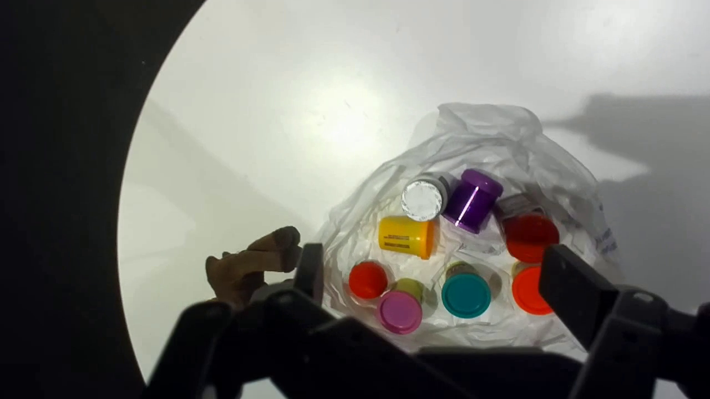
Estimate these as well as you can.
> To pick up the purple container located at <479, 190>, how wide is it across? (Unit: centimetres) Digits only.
4.3
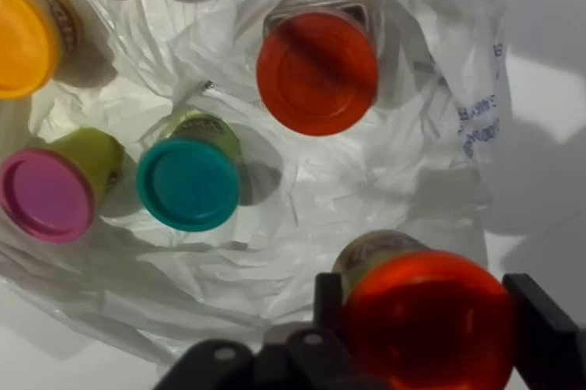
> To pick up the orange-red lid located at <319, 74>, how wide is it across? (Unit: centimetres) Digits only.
4.3
